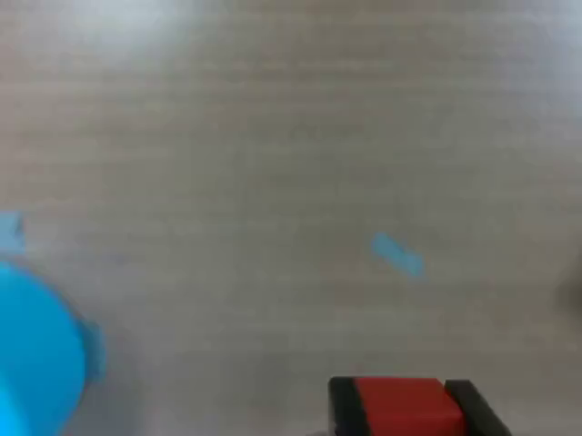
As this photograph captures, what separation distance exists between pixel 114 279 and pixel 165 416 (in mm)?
62

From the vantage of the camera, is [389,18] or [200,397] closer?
[389,18]

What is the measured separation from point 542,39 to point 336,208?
9.8 centimetres

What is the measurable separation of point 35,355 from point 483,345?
0.18 m

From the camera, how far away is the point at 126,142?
8.23 inches

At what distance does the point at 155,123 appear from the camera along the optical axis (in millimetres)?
208

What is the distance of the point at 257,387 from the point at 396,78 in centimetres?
13.5

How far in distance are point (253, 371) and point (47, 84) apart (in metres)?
0.14

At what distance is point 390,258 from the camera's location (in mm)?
222

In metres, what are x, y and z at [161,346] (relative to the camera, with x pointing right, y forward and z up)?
(-0.052, 0.226, -0.051)

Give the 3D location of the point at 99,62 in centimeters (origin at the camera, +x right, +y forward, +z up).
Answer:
(-6.9, 20.3, 5.7)

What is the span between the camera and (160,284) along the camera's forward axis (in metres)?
0.22

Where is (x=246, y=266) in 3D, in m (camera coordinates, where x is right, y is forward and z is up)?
(-0.017, 0.221, -0.019)

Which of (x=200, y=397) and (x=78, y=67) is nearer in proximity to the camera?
(x=78, y=67)

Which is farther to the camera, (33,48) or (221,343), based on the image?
(221,343)

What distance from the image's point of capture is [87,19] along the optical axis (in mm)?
200

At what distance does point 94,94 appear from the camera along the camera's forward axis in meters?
0.20

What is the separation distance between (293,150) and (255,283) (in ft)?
0.18

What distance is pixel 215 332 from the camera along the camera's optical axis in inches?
8.89

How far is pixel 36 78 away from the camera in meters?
0.20

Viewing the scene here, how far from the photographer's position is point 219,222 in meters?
0.22
